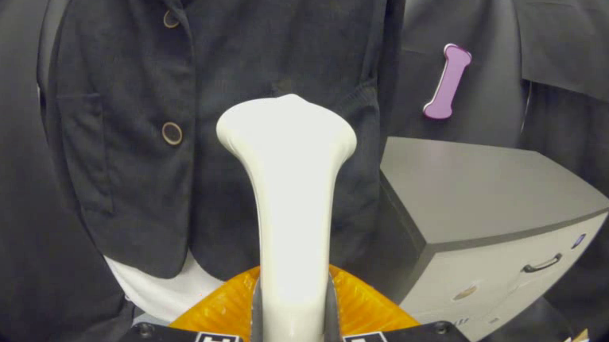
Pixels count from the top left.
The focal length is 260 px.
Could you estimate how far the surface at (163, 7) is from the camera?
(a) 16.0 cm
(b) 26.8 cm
a
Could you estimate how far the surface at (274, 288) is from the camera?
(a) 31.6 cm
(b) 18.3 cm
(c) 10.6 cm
c
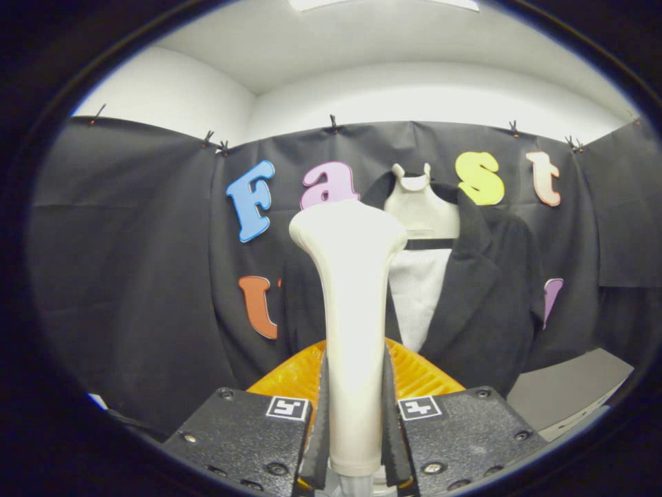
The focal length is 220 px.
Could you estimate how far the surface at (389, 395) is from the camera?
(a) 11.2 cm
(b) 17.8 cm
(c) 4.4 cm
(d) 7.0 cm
d
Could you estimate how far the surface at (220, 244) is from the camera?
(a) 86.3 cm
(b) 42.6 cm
a
